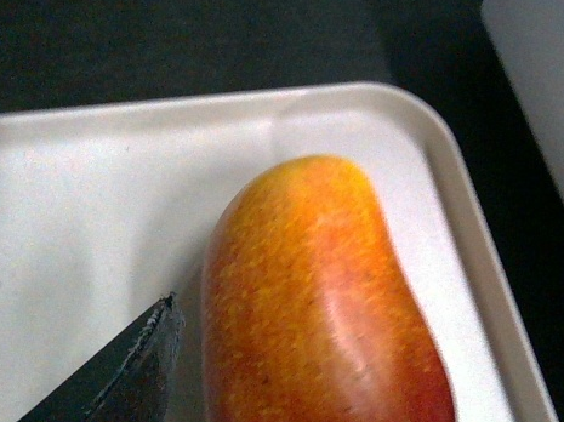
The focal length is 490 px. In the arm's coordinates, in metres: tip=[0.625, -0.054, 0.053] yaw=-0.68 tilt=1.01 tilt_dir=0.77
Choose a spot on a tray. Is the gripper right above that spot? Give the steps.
Tray: at (74, 215)
Going straight down, the gripper lands at: (361, 324)
Gap right in the image ≈ -0.087 m
Gap up in the image ≈ 0.048 m
Image right, in the arm's axes = (cos(yaw), sin(yaw)) = (cos(-0.68), sin(-0.68)) = (0.778, -0.629)
Image up, in the arm's axes = (-sin(yaw), cos(yaw)) = (0.629, 0.778)
Move = gap right * image right + gap up * image up = -0.087 * (0.778, -0.629) + 0.048 * (0.629, 0.778) = (-0.037, 0.092) m
Goal = tip + move = (0.625, -0.054) + (-0.037, 0.092) = (0.588, 0.038) m
Distance to move = sqrt((-0.037)^2 + 0.092^2) = 0.099 m
Lined up (within 0.02 m)? 0.099 >= 0.02, so no
